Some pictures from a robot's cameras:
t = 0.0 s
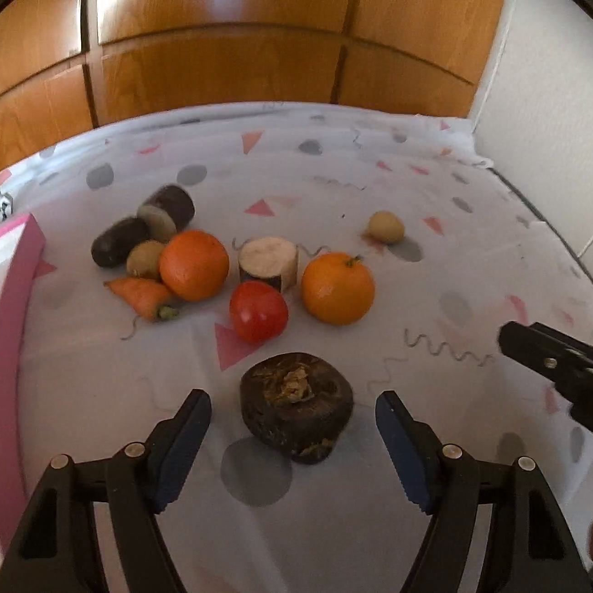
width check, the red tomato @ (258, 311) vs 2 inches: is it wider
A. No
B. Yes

A

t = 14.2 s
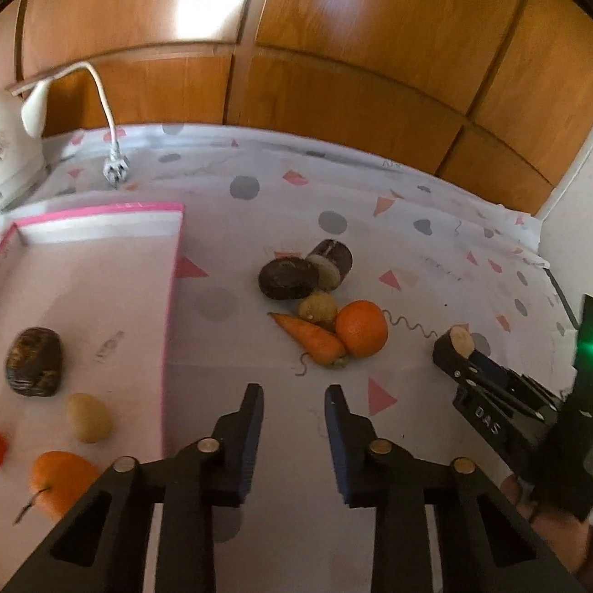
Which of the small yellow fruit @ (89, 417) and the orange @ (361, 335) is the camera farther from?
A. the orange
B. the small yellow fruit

A

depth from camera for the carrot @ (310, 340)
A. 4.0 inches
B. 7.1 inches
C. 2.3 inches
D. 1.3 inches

B

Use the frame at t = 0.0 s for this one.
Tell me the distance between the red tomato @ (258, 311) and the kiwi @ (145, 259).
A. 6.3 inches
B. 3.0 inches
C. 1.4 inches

B

